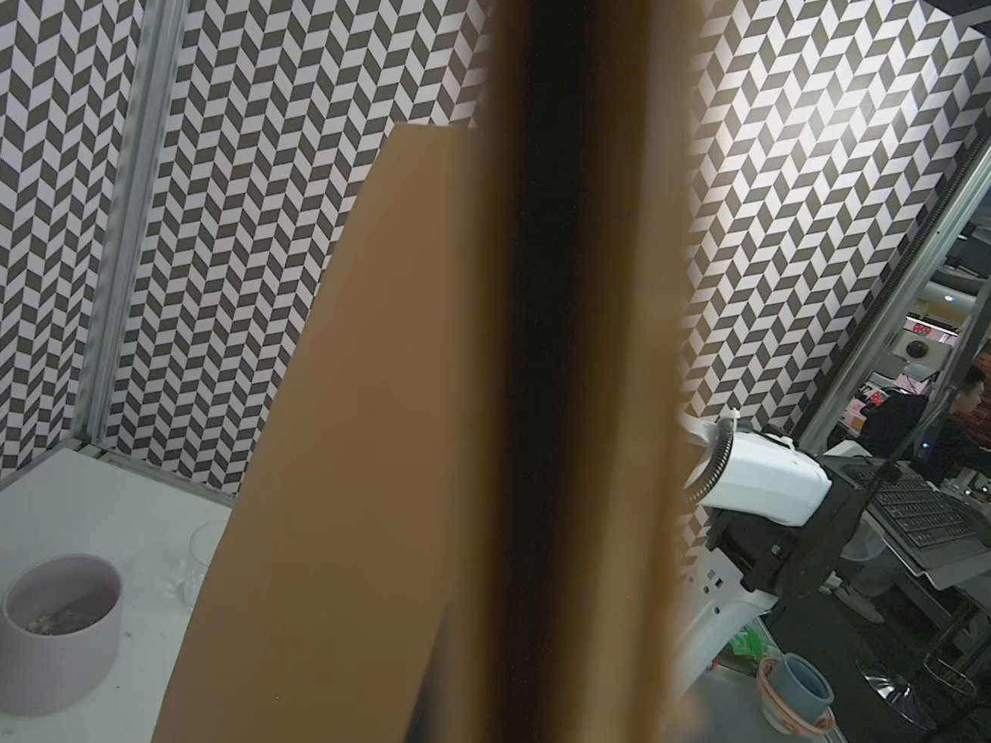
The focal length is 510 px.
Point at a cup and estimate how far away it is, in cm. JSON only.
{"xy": [58, 588], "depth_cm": 49.3}
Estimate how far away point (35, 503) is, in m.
0.61
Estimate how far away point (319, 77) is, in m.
0.64
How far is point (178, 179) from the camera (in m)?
0.68
